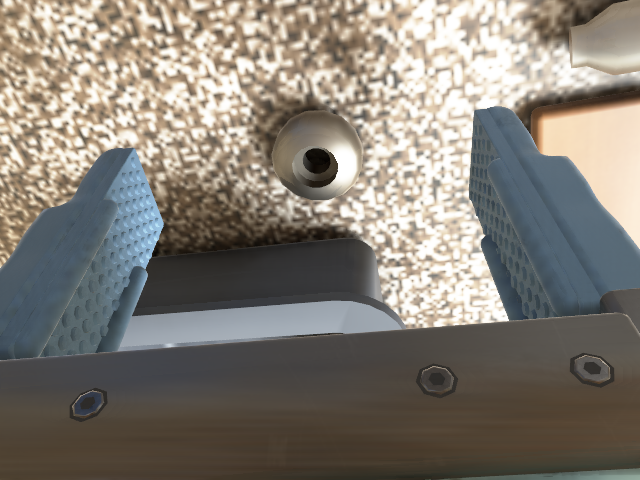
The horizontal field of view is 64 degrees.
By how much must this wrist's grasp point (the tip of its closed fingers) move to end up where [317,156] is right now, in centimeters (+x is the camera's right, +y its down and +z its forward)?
(0.3, -1.0, 3.8)

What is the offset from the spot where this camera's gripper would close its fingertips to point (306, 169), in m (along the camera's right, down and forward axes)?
(-0.001, -0.005, 0.030)

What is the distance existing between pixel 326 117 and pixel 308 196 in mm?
29

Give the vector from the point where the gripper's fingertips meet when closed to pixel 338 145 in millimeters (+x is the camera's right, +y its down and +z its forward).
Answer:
(10, -11, 20)

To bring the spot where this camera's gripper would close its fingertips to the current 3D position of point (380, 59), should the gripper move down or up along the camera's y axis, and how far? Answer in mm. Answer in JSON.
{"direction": "up", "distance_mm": 39}

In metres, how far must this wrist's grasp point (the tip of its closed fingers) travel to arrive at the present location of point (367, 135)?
0.042

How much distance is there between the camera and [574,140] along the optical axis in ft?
0.555

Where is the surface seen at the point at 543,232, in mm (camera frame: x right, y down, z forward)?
(42, -1, 96)

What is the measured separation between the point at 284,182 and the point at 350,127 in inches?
1.18

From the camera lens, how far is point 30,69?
0.182m

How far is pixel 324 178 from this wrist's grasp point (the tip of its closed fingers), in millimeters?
32

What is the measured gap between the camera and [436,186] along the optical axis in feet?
0.631

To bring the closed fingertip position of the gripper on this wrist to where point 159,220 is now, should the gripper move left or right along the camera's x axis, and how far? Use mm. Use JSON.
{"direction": "left", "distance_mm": 46}

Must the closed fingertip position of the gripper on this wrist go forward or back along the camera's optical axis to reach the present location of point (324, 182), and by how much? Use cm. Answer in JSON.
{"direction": "forward", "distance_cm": 3.0}

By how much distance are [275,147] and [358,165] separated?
29 millimetres

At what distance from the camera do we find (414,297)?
0.223 metres

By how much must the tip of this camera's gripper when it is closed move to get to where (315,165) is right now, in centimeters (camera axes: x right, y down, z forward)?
(0.2, -0.7, 3.6)

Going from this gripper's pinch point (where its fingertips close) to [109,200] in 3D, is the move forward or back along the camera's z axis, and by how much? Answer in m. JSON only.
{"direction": "back", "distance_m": 0.026}

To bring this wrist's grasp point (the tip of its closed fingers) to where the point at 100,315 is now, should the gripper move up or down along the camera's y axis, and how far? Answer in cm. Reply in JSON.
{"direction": "down", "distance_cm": 3.8}

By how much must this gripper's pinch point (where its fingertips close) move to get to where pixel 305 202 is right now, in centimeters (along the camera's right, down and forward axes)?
(-0.2, 0.6, 5.0)
